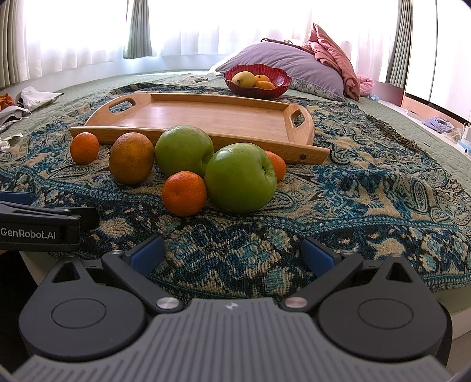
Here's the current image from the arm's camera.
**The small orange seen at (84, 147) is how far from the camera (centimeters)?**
Around 21.6 centimeters

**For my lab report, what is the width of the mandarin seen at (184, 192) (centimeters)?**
Around 3.6 centimeters

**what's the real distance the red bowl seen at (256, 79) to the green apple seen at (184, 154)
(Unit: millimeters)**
Around 570 millimeters

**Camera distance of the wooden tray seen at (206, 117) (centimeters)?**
Around 36.8 centimeters

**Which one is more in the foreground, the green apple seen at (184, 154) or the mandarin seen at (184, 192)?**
The mandarin

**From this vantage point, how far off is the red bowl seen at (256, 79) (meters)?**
Around 0.649 meters

